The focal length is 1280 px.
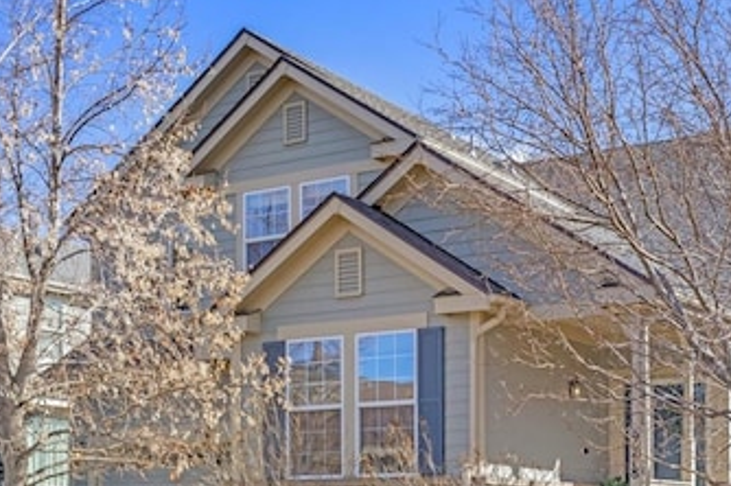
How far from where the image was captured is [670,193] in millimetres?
13916

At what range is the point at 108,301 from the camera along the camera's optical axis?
11.8 metres

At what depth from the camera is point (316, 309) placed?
58.7 ft

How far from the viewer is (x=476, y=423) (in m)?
16.3

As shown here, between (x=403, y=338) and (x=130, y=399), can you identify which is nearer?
(x=130, y=399)

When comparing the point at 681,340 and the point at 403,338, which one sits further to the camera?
the point at 403,338

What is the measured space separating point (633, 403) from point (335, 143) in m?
7.70

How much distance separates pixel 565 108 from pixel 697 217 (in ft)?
6.40

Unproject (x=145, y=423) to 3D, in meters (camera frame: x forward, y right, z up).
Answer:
(12.38, -2.14, -1.76)

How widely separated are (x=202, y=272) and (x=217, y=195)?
1.01m

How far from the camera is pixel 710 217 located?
1398 cm

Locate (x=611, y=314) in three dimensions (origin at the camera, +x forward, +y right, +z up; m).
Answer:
(14.17, 2.74, -0.79)

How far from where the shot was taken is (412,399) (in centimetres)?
1690

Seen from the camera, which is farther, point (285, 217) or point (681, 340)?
point (285, 217)

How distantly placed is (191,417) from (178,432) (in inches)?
8.2

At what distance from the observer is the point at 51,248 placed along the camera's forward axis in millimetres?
11689

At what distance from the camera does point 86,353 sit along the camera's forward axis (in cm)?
1200

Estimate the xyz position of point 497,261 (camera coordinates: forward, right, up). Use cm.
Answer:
(1634, 169, -24)

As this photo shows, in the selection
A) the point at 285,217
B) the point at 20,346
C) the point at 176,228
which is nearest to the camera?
the point at 20,346

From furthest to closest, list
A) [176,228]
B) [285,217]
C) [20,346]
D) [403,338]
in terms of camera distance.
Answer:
[285,217]
[403,338]
[176,228]
[20,346]

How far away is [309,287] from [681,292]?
18.4 feet

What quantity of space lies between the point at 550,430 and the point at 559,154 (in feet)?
18.6

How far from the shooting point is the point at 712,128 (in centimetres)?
1302
